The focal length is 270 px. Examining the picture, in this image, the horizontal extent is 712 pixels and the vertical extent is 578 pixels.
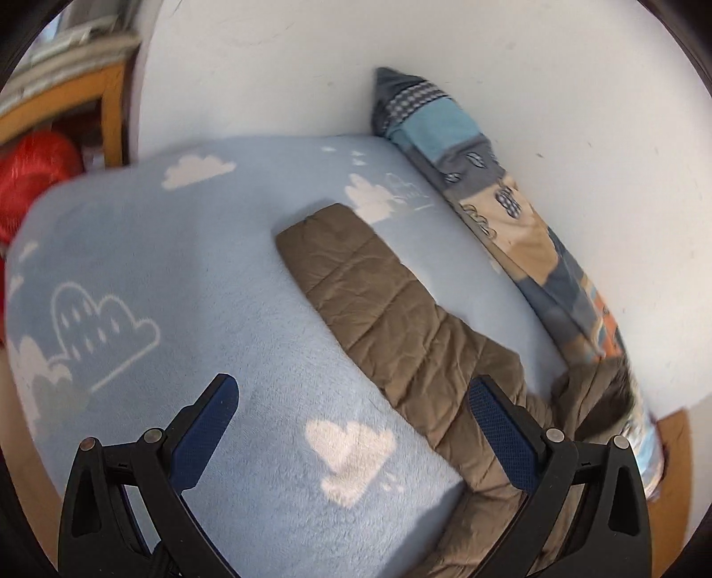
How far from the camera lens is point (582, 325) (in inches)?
20.95

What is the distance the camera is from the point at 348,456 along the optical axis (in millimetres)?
234

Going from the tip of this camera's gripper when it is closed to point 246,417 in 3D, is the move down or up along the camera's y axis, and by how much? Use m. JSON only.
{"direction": "down", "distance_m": 0.073}

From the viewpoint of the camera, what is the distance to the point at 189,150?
1.049ft

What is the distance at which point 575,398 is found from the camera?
14.51 inches

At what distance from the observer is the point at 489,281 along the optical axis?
544 mm

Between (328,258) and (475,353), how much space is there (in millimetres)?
223

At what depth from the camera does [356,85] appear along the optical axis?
1.607ft

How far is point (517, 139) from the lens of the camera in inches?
30.94

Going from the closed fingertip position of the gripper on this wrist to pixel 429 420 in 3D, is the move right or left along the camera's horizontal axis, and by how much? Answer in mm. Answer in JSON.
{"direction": "right", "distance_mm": 81}

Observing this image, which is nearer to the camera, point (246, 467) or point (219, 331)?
point (246, 467)

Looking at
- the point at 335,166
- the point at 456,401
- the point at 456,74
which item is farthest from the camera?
the point at 456,74

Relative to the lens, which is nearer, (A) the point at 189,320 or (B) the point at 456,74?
(A) the point at 189,320

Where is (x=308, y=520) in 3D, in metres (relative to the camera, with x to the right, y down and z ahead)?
(-0.042, 0.204, 0.181)

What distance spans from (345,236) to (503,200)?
436mm

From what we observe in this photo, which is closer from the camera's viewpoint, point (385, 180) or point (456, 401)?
point (456, 401)

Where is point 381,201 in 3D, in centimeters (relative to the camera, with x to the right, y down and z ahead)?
(4.9, -17.3, 48.3)

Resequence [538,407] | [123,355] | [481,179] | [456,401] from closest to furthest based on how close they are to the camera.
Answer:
1. [123,355]
2. [456,401]
3. [538,407]
4. [481,179]

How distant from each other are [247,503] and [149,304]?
0.663 ft

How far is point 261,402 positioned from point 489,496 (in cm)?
28.8

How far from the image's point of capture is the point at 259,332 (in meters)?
0.256

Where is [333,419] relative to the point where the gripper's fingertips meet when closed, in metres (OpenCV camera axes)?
(-0.020, 0.087, 0.117)

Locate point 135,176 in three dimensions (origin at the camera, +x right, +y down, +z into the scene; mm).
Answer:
(-296, -160, 253)

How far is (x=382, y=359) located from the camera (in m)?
0.286

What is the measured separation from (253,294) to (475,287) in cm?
40.7

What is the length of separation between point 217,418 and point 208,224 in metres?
0.265

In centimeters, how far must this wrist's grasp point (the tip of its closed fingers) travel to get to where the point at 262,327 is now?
15.8
